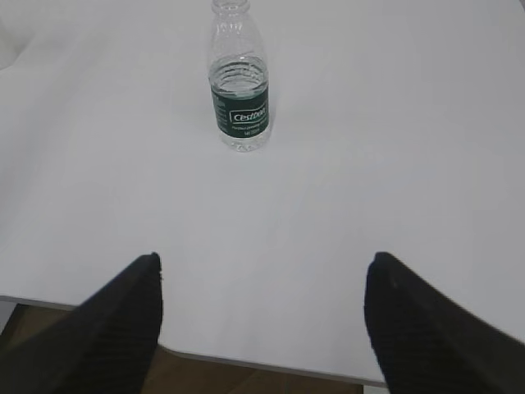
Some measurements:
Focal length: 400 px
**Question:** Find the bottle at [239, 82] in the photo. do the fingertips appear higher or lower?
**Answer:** lower

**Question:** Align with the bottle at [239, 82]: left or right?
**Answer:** left

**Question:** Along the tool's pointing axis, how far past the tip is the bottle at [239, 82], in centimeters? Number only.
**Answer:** 29.0

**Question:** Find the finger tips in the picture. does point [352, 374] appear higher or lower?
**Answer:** lower

